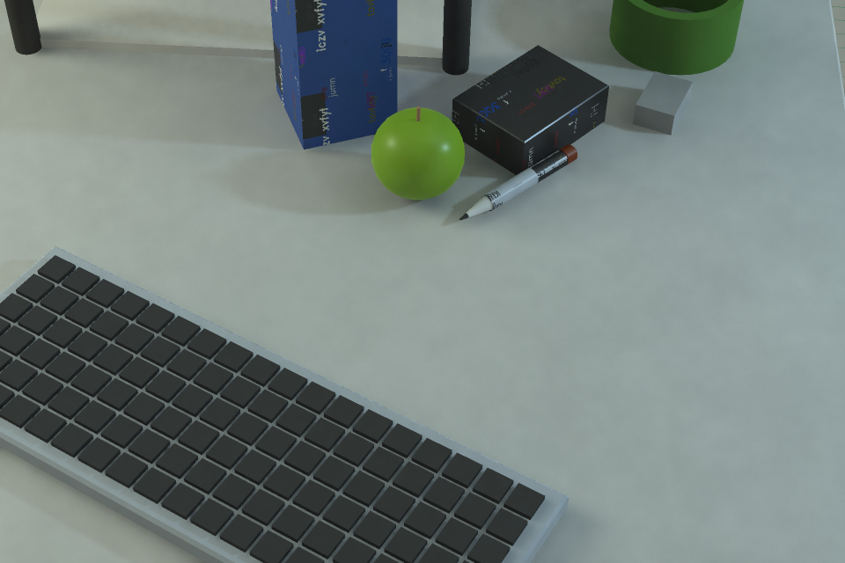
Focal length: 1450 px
What's the z-distance of the marker @ (523,181) from the camera?
roughly 94.9 centimetres
What's the z-distance of the keyboard @ (238,438) from the camera?
roughly 79.1 centimetres
What's the z-distance of the box @ (529,109) from the camera?
roughly 96.7 centimetres
What's the z-distance of the block @ (662,103) from the camera?
roughly 99.8 centimetres
What's the z-distance of the surface at (202,465) from the camera?
roughly 77.6 centimetres
What's the z-distance of the surface at (45,462) from the camera?
roughly 78.2 centimetres
Along the viewing direction, how far away is the surface at (664,129)?
roughly 100.0 centimetres
i need the depth for the surface at (629,15)
roughly 103.6 centimetres
